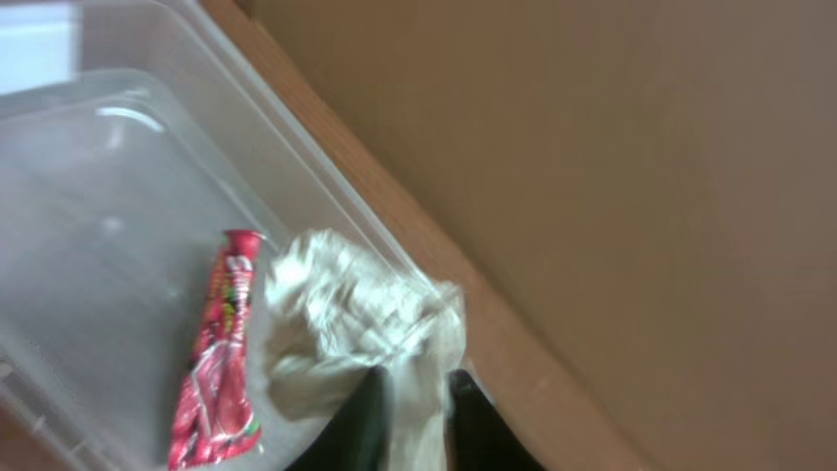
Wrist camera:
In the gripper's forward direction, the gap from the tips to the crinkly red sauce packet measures 10.0 centimeters.
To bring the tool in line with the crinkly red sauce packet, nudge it left.
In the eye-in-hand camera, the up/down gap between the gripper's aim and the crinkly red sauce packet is 13.7 centimeters down.
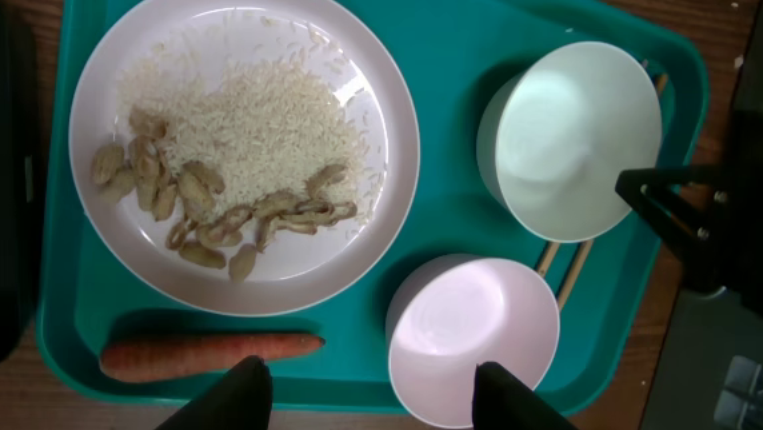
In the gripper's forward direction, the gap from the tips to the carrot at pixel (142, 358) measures 11.6 centimeters.
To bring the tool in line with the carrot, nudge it left.
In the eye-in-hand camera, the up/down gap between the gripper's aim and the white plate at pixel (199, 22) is 6.9 centimeters up.
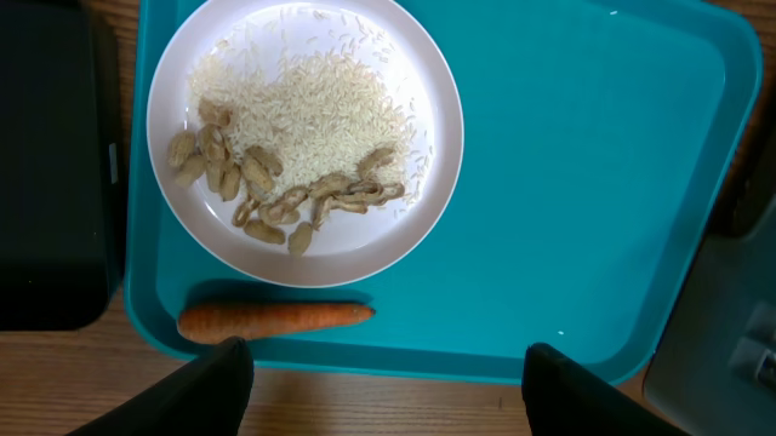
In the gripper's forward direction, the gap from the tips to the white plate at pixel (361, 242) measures 16.9 centimeters.
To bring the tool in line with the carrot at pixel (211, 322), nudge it left.
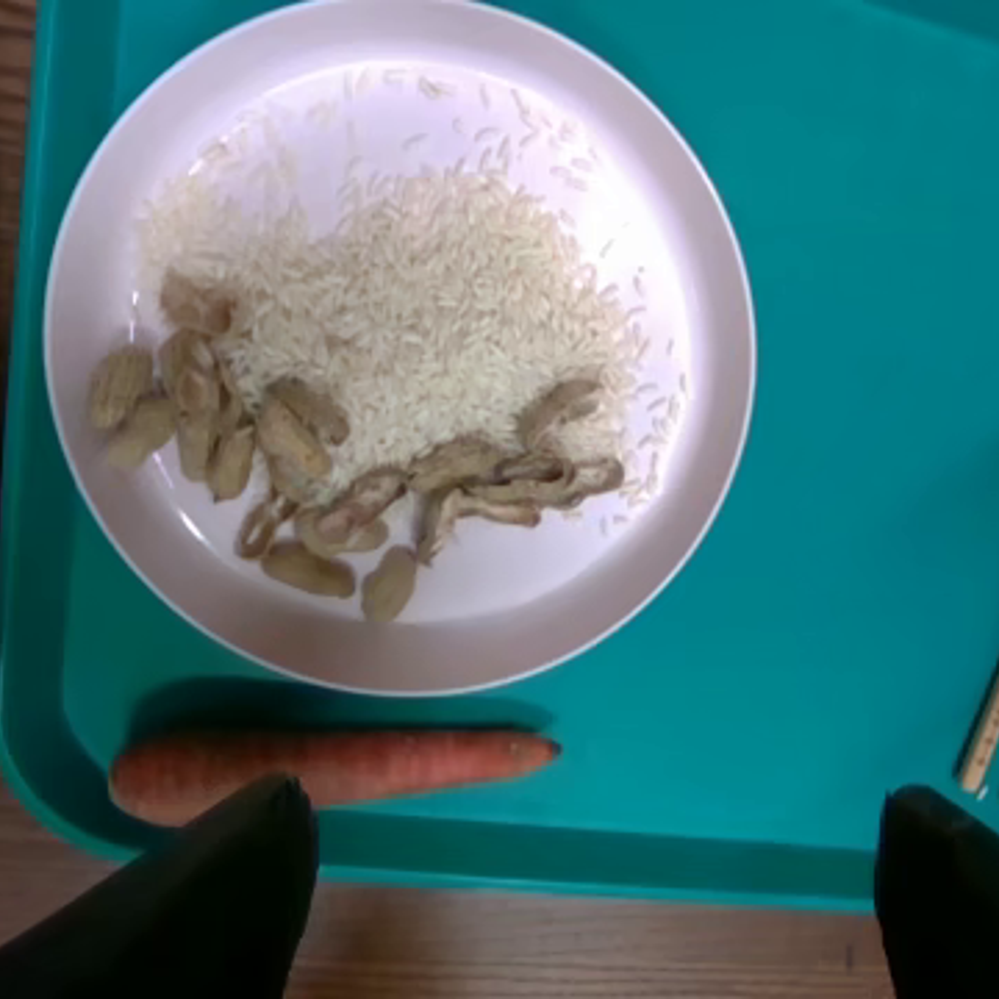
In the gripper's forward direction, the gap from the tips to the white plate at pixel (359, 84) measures 18.6 centimeters.
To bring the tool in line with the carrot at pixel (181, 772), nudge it left.
